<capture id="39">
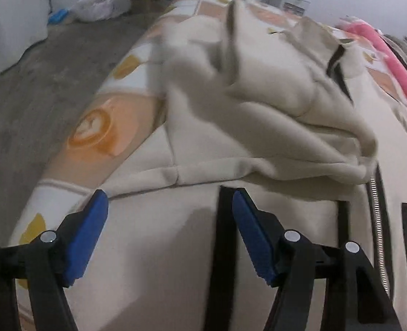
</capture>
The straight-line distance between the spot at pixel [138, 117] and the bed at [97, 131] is 3.3 cm.
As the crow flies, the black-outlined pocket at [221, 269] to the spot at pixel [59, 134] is 75.6 cm.
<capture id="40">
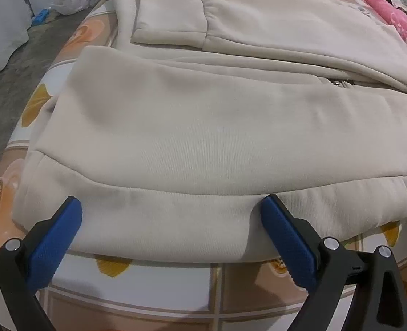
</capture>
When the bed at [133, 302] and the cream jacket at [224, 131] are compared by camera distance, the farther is the cream jacket.
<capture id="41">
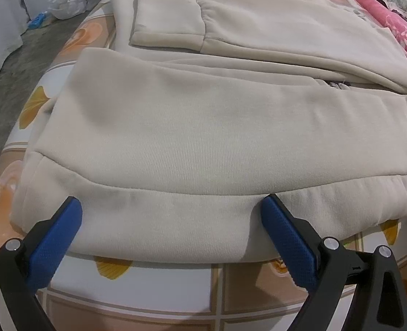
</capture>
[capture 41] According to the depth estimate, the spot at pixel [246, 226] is 11.0 cm from the camera.
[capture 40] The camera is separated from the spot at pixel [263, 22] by 19.6 cm.
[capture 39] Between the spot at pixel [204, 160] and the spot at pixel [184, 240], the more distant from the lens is the spot at pixel [204, 160].
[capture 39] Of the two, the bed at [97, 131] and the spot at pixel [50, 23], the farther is the spot at pixel [50, 23].
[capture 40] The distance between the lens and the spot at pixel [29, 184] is 9.3 cm.
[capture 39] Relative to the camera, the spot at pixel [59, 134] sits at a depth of 66.0 cm.
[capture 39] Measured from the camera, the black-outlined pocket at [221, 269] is 12.1 cm away.
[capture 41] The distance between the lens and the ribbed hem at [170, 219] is 10.7 cm.
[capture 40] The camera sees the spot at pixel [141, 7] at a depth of 17.3 cm.
